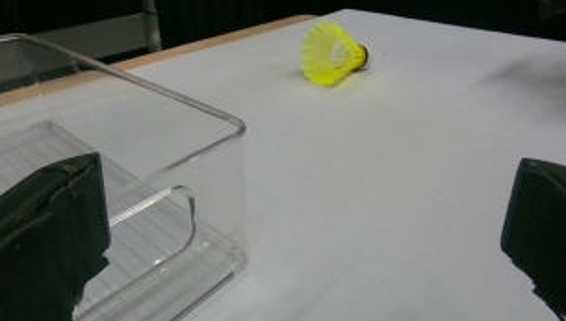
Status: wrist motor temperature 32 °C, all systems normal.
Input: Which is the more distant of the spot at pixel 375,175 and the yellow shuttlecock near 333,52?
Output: The yellow shuttlecock near 333,52.
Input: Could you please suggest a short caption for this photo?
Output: Shuttlecock and clear bin
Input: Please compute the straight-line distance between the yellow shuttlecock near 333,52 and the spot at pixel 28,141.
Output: Approx. 12.0 inches.
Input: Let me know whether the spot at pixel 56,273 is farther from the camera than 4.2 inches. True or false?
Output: False.
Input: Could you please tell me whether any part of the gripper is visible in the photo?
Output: Yes, dark gripper fingers are visible at the left and right edges.
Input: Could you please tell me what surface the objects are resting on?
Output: A white tabletop
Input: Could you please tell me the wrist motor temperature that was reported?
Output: The reported wrist motor temperature is 32 °C.
